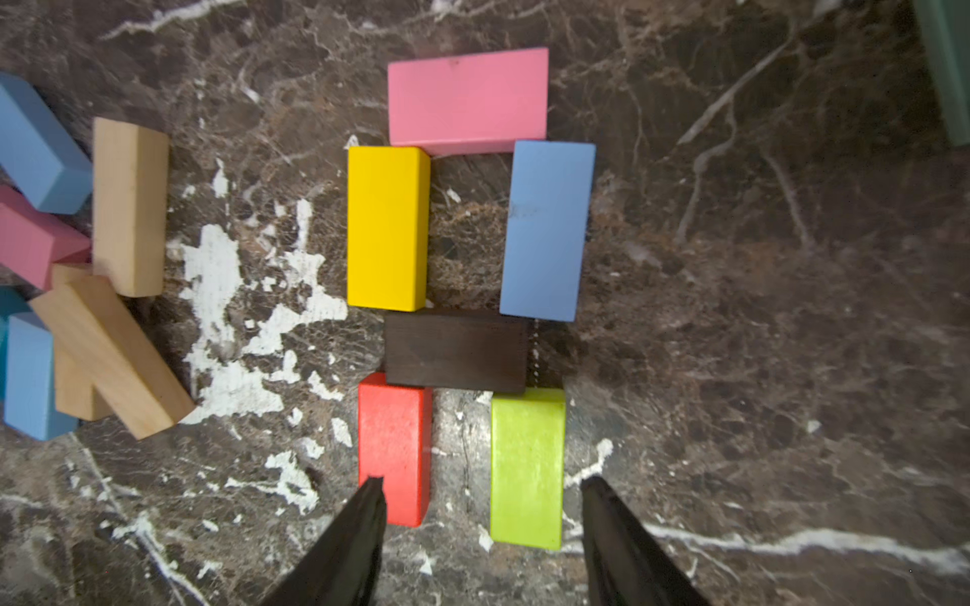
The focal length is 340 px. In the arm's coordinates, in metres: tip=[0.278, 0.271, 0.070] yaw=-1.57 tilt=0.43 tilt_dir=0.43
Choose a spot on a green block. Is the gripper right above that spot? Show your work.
Green block: pixel (530, 415)
Going straight down, the gripper lands at: (503, 429)
Offset right in the image: about 0.011 m
Offset up in the image: about 0.006 m
Image right, in the arm's axes = (cos(yaw), sin(yaw)) = (cos(-1.57), sin(-1.57)) = (0.001, -1.000)
Image up, in the arm's axes = (-sin(yaw), cos(yaw)) = (1.000, 0.001)
Move = offset right * image right + offset up * image up = 0.011 * (0.001, -1.000) + 0.006 * (1.000, 0.001) = (0.006, -0.011) m
New position = tip + move = (0.278, 0.271) + (0.006, -0.011) = (0.284, 0.260) m
Length of the move = sqrt(0.006^2 + (-0.011)^2) = 0.013 m
Lined up (within 0.02 m)? 0.013 < 0.02, so yes
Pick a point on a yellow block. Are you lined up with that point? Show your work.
Yellow block: pixel (389, 173)
Going straight down, the gripper lands at: (503, 429)
Offset right in the image: about -0.046 m
Offset up in the image: about 0.094 m
Image right, in the arm's axes = (cos(yaw), sin(yaw)) = (cos(-1.57), sin(-1.57)) = (0.001, -1.000)
Image up, in the arm's axes = (-sin(yaw), cos(yaw)) = (1.000, 0.001)
Move = offset right * image right + offset up * image up = -0.046 * (0.001, -1.000) + 0.094 * (1.000, 0.001) = (0.094, 0.046) m
New position = tip + move = (0.278, 0.271) + (0.094, 0.046) = (0.372, 0.317) m
Length of the move = sqrt(0.094^2 + 0.046^2) = 0.105 m
Lined up (within 0.02 m)? 0.105 >= 0.02, so no
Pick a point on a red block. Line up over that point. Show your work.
Red block: pixel (392, 409)
Going straight down, the gripper lands at: (503, 429)
Offset right in the image: about -0.048 m
Offset up in the image: about 0.004 m
Image right, in the arm's axes = (cos(yaw), sin(yaw)) = (cos(-1.57), sin(-1.57)) = (0.001, -1.000)
Image up, in the arm's axes = (-sin(yaw), cos(yaw)) = (1.000, 0.001)
Move = offset right * image right + offset up * image up = -0.048 * (0.001, -1.000) + 0.004 * (1.000, 0.001) = (0.004, 0.048) m
New position = tip + move = (0.278, 0.271) + (0.004, 0.048) = (0.282, 0.319) m
Length of the move = sqrt(0.004^2 + 0.048^2) = 0.048 m
Lined up to begin with (within 0.02 m)? 0.048 >= 0.02, so no
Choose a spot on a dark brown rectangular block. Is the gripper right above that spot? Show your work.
Dark brown rectangular block: pixel (446, 348)
Going straight down, the gripper lands at: (503, 429)
Offset right in the image: about -0.024 m
Offset up in the image: about 0.030 m
Image right, in the arm's axes = (cos(yaw), sin(yaw)) = (cos(-1.57), sin(-1.57)) = (0.001, -1.000)
Image up, in the arm's axes = (-sin(yaw), cos(yaw)) = (1.000, 0.001)
Move = offset right * image right + offset up * image up = -0.024 * (0.001, -1.000) + 0.030 * (1.000, 0.001) = (0.030, 0.024) m
New position = tip + move = (0.278, 0.271) + (0.030, 0.024) = (0.308, 0.295) m
Length of the move = sqrt(0.030^2 + 0.024^2) = 0.038 m
Lined up (within 0.02 m)? 0.038 >= 0.02, so no
